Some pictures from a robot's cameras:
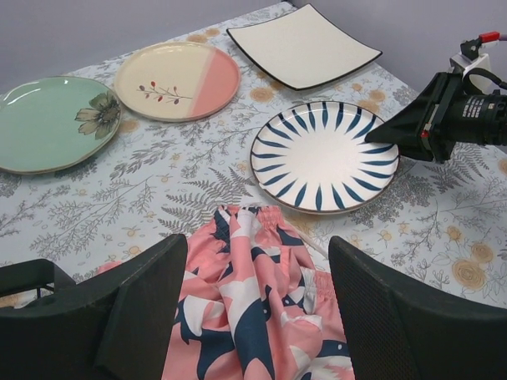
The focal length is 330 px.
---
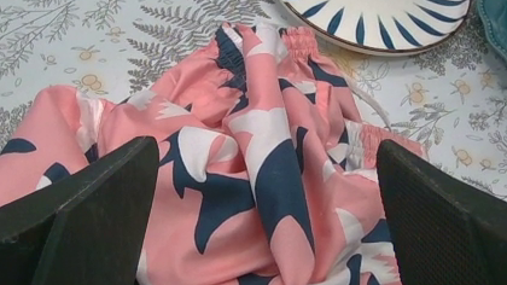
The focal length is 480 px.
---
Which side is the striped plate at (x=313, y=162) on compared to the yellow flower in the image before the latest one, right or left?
left
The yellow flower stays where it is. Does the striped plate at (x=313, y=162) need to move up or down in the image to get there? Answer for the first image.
down
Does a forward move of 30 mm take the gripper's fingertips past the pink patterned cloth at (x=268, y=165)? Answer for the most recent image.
no
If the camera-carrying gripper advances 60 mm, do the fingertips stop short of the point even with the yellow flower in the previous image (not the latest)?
yes
